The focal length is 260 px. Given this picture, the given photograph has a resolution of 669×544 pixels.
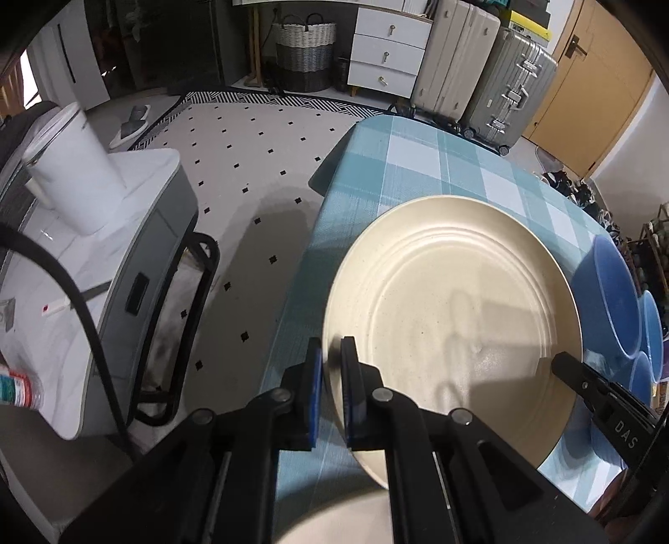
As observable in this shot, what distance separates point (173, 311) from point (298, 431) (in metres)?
0.70

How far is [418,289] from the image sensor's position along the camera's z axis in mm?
158

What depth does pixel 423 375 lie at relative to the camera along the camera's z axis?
138 millimetres

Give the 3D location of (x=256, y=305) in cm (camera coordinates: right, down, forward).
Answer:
(-19.6, 7.1, 64.7)

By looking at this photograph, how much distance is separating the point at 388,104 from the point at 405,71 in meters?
0.26

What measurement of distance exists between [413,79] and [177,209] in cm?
123.0

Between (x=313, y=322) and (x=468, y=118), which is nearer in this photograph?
(x=313, y=322)

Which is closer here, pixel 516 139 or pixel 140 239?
pixel 140 239

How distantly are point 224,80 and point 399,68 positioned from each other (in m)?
0.99

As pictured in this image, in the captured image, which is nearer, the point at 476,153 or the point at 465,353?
the point at 465,353

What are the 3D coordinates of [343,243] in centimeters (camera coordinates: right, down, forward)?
(1.1, -3.2, 23.6)

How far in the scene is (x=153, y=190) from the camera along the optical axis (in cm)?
35.9

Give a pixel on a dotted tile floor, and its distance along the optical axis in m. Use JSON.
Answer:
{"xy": [251, 168], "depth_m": 0.856}

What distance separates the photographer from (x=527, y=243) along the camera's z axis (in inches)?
6.04

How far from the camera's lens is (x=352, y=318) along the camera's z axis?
0.446 feet

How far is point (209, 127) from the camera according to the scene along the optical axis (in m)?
0.97

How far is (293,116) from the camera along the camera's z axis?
1029mm

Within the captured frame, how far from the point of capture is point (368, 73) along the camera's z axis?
99.3cm

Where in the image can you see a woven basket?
[305, 50]
